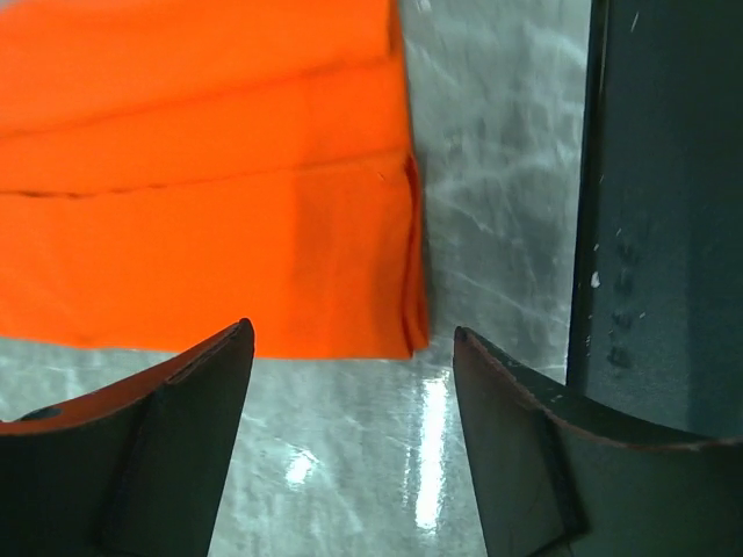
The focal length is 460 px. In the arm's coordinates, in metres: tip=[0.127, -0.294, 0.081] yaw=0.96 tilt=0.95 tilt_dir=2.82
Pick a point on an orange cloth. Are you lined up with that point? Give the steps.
Orange cloth: at (207, 163)
Going straight down, the gripper lands at: (411, 321)
Gap right in the image ≈ -0.123 m
Gap up in the image ≈ 0.086 m
Image right, in the arm's axes = (cos(yaw), sin(yaw)) = (cos(0.96), sin(0.96)) = (0.574, 0.819)
Image up, in the arm's axes = (-sin(yaw), cos(yaw)) = (-0.819, 0.574)
Move = gap right × image right + gap up × image up = -0.123 × (0.574, 0.819) + 0.086 × (-0.819, 0.574) = (-0.141, -0.051) m
Target = tip + move = (0.127, -0.294) + (-0.141, -0.051) = (-0.014, -0.345) m
Length of the move = √((-0.141)² + (-0.051)²) = 0.150 m
Lined up (within 0.02 m)? 0.150 ≥ 0.02, so no
